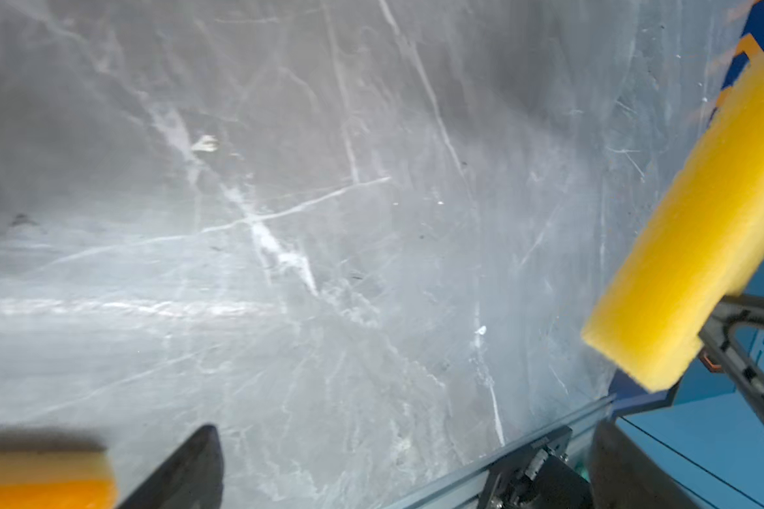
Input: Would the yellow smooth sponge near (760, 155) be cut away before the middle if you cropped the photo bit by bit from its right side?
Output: Yes
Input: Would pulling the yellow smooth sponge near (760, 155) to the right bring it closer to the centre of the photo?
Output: No
